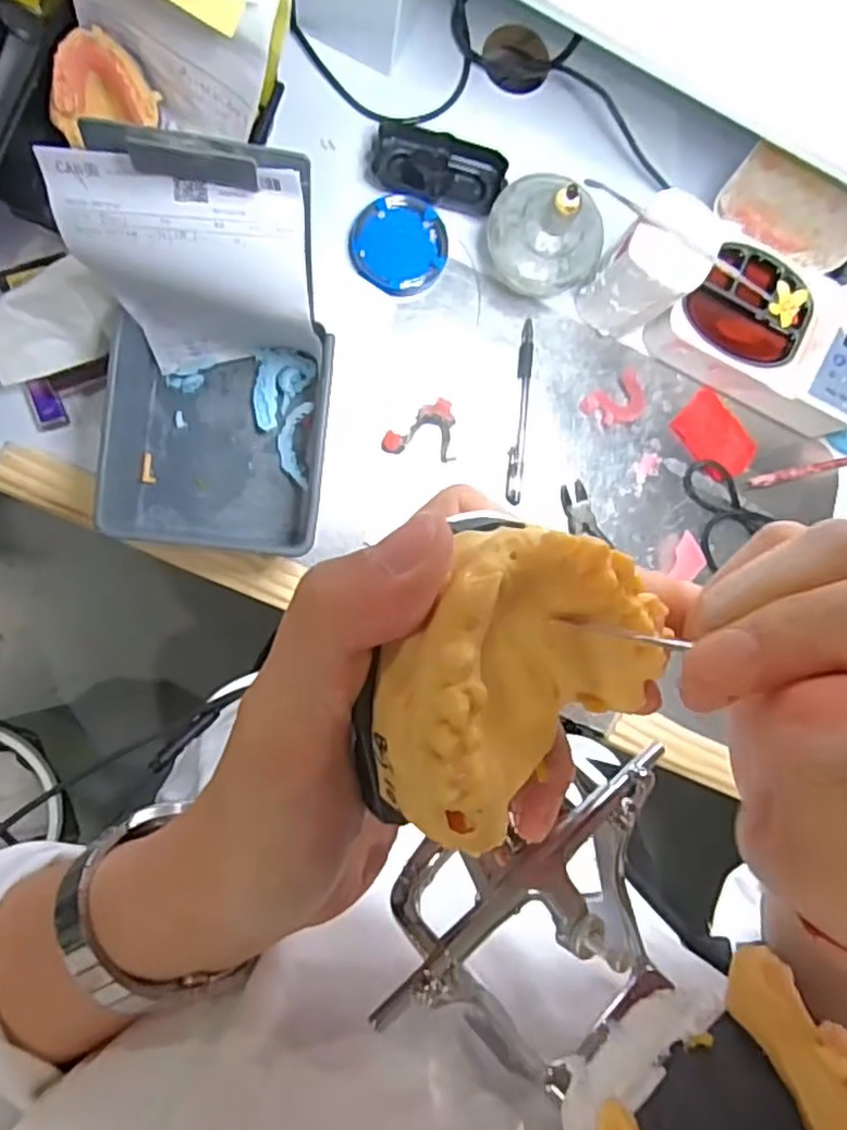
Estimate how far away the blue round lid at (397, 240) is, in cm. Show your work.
Endpoints: (397, 194), (397, 298)
Physical size ~ 8.6 cm
Apparent size = 298 - 194 = 104 px
Focal length ~ 720 px
Distance from the camera = focal length * physical size / apparent size = 720 * 8.6 / 104 = 59.5 cm
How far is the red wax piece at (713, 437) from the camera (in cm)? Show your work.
Endpoints: (686, 402), (745, 472)
Physical size ~ 8.2 cm
Apparent size = sqrt((745 - 686)**2 + (472 - 402)**2) = 92 px
Distance from the camera = focal length * physical size / apparent size = 720 * 8.2 / 92 = 64.2 cm
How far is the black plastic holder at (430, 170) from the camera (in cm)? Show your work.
Endpoints: (371, 145), (504, 185)
Physical size ~ 11.6 cm
Apparent size = sqrt((504 - 371)**2 + (185 - 145)**2) = 139 px
Distance from the camera = focal length * physical size / apparent size = 720 * 11.6 / 139 = 60.1 cm
